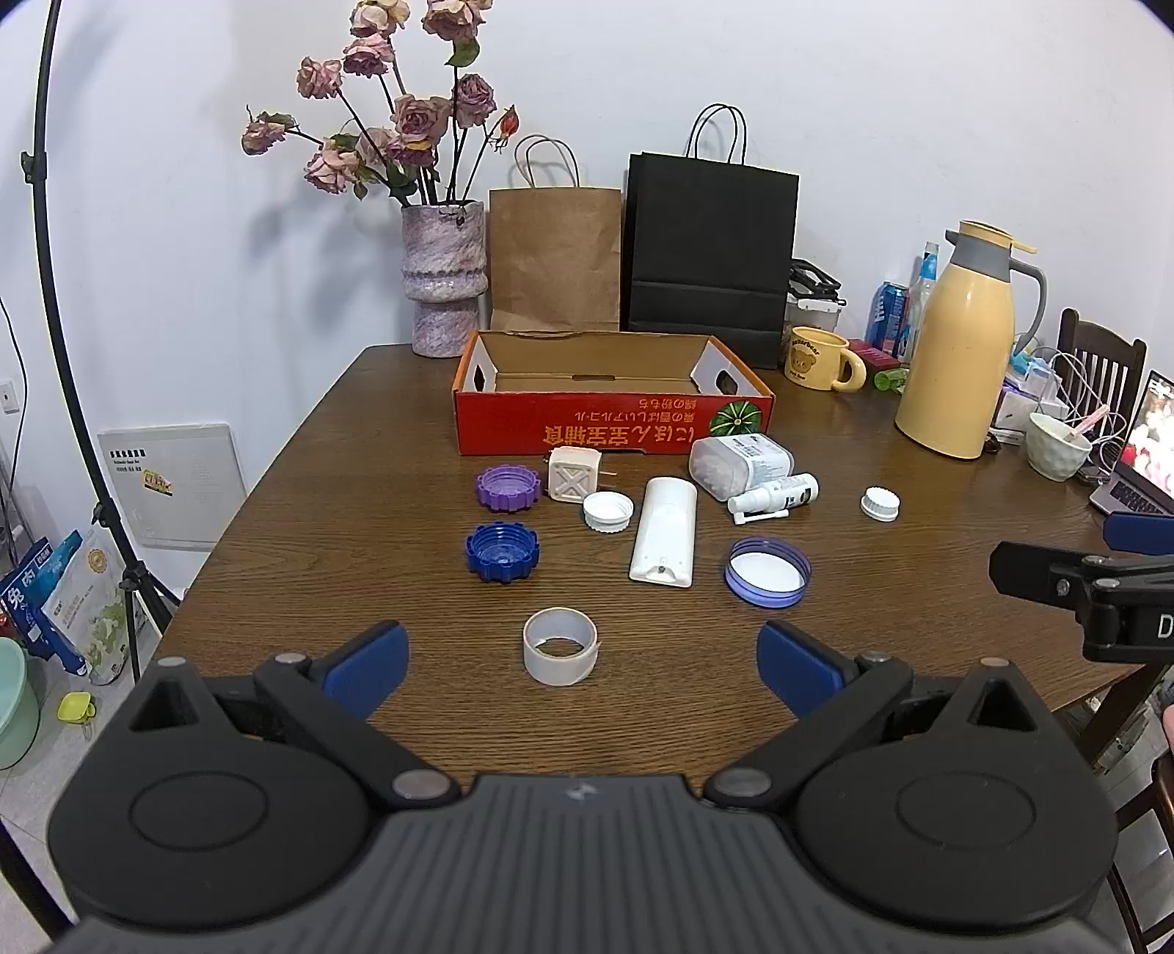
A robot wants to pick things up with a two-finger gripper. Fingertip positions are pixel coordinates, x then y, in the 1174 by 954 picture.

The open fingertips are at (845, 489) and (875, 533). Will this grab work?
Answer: No

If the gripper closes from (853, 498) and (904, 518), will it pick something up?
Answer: Yes

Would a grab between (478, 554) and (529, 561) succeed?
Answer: No

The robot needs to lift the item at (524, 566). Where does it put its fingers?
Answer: [[455, 562], [551, 558]]

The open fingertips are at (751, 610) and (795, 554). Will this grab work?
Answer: Yes

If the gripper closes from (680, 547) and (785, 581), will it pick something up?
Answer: No

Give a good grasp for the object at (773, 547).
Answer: [[713, 559], [819, 592]]

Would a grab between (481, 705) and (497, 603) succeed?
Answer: No

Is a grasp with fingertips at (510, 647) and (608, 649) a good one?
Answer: Yes

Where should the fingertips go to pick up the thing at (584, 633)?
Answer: [[507, 652], [612, 655]]

